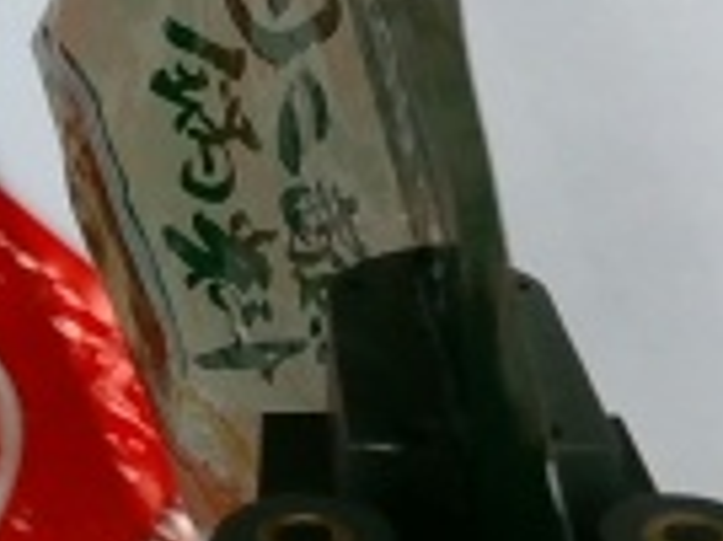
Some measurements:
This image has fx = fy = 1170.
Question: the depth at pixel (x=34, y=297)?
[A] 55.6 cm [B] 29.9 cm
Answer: B

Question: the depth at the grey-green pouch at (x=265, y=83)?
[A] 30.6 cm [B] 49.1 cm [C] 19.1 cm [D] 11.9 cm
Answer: D

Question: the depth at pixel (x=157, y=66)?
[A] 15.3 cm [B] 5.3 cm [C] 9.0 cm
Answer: A

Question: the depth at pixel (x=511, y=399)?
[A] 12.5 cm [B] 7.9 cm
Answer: B

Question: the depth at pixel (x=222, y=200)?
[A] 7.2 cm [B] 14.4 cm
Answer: B

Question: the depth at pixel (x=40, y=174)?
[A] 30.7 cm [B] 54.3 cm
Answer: A

